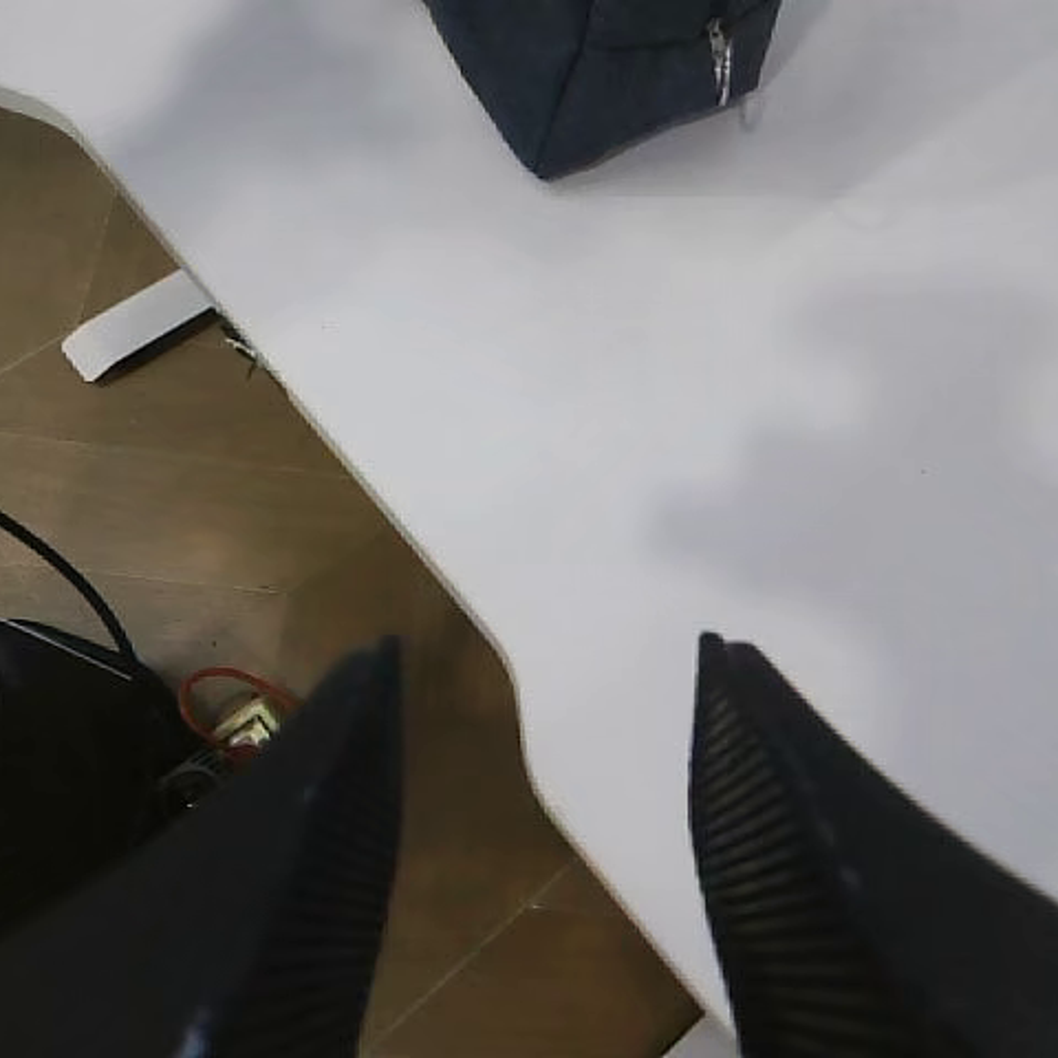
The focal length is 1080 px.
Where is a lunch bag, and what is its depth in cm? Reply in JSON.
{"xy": [607, 67], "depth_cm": 44.0}
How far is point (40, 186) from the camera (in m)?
1.42
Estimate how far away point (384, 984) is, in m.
1.14
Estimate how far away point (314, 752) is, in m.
0.09
